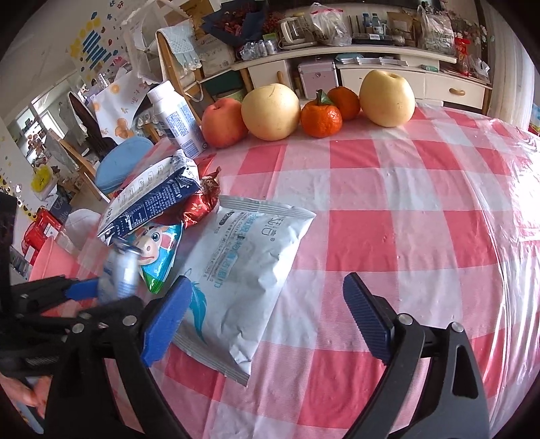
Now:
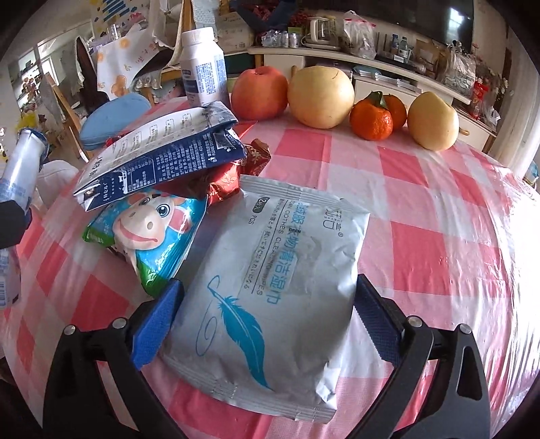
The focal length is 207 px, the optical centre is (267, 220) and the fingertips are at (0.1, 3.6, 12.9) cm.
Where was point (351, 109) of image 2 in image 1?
[299, 115]
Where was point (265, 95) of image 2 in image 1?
[224, 125]
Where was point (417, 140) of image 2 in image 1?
[375, 122]
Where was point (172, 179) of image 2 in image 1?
[158, 215]
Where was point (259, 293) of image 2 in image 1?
[211, 280]
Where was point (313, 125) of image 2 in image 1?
[269, 139]
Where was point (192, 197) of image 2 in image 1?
[175, 224]
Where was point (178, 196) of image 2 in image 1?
[164, 224]
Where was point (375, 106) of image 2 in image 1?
[317, 105]
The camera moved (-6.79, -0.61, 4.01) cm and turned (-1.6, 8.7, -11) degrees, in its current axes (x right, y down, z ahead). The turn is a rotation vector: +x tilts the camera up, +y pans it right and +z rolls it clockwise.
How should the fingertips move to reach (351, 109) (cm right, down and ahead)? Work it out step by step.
Match in image 1: (299, 115)
Lens distortion: too large to triangulate
Estimated depth ≈ 20.1 cm
Right of the camera ≈ 9.8 cm
Down from the camera ≈ -12.9 cm
Offset = (right, down, depth) - fingertips = (9.8, -12.9, 20.1) - (0.1, 3.6, 12.9) = (9.7, -16.5, 7.2) cm
Would closing now pinch that exact spot? no
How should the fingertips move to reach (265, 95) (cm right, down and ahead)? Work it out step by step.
Match in image 1: (224, 125)
Lens distortion: large, but it mostly cancels out here
Corrected for the turn = (224, 125) rotated by (1.6, -8.7, 11) degrees = (210, 104)
Parallax in x = 210 - 265 = -55 px
Pixels from centre = 210 - 267 = -57 px
Depth = (focal length × move right - pixels from centre × move ahead) / parallax = (207 × (-6.79) - (-57) × 4.01) / (-55) = (-1405.53 - (-228.57)) / (-55) = -1176.96 / (-55) = 21.4 cm
Right of the camera ≈ -0.2 cm
Down from the camera ≈ -14.8 cm
Offset = (right, down, depth) - fingertips = (-0.2, -14.8, 21.4) - (0.1, 3.6, 12.9) = (-0.3, -18.4, 8.5) cm
Would closing now pinch that exact spot? no
